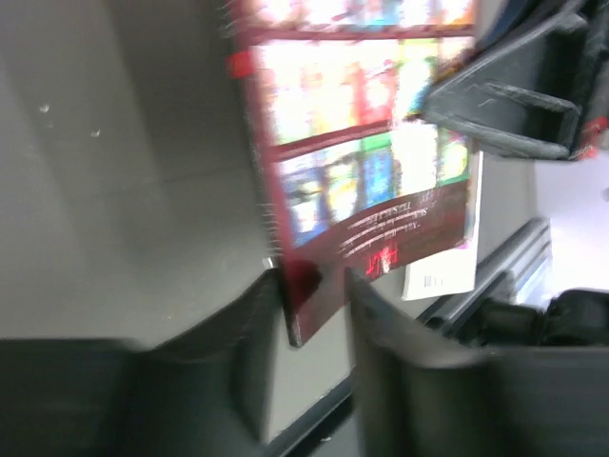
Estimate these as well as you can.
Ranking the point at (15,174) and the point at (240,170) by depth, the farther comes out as the point at (240,170).
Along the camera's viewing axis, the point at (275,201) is 128 millimeters out.
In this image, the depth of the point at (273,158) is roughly 125 millimeters.
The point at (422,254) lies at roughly 188 millimeters from the camera.
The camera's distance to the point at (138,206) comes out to 184 millimeters.
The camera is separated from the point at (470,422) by 34 millimeters.
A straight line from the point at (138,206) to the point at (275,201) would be 92 millimeters long.
